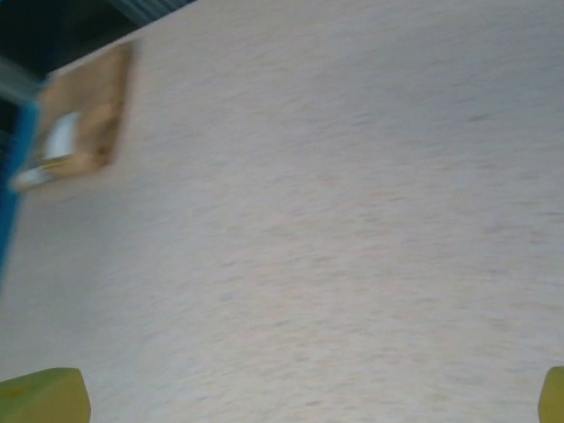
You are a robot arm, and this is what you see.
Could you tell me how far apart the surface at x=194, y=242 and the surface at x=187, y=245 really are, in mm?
roughly 11 mm
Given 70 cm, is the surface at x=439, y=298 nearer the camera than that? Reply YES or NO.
YES
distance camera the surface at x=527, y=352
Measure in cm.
roughly 29.7 cm
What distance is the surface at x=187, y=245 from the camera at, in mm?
roughly 511 mm
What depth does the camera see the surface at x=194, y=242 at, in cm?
roughly 50.6 cm
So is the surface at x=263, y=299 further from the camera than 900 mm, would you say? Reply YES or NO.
NO
